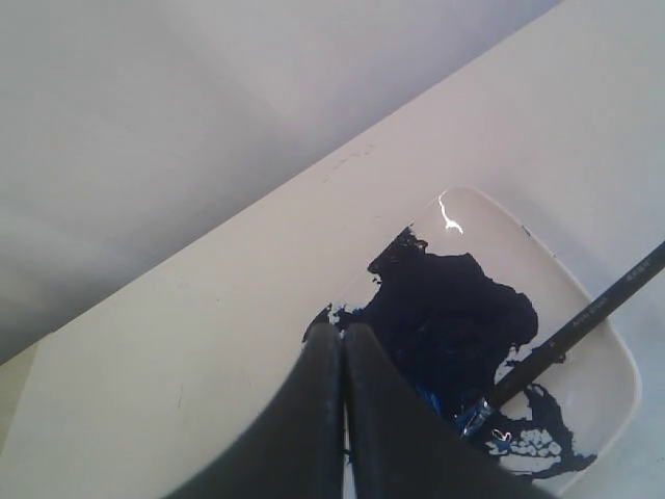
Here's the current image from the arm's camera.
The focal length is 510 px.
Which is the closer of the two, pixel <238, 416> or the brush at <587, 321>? brush at <587, 321>
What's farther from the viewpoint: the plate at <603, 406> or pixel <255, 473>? plate at <603, 406>
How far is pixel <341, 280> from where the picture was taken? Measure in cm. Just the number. 52.4
